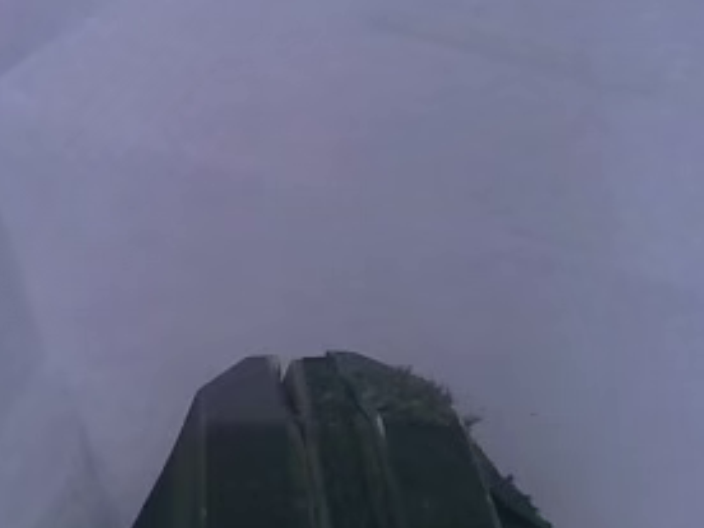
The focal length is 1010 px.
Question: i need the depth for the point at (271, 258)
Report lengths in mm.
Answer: The depth is 109 mm.

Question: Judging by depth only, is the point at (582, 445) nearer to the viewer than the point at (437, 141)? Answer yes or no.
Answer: Yes.

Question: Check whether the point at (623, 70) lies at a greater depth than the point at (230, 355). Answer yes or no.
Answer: Yes.

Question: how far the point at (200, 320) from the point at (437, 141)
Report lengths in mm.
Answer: Around 36 mm.

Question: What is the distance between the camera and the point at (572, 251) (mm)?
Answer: I'd estimate 110 mm.

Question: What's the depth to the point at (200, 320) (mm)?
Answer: Around 104 mm.

